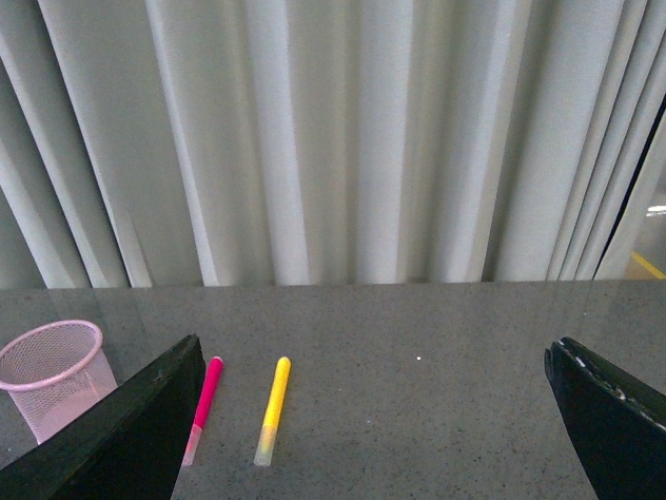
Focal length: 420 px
distance from camera to point <569, 52>	48.5 cm.
closer to viewer point <416, 372> vs point <243, 165>	Point <416, 372>.
point-to-point distance point <569, 52>–point <352, 341>	43.2 cm.
depth of point <410, 387>	46.6 cm.
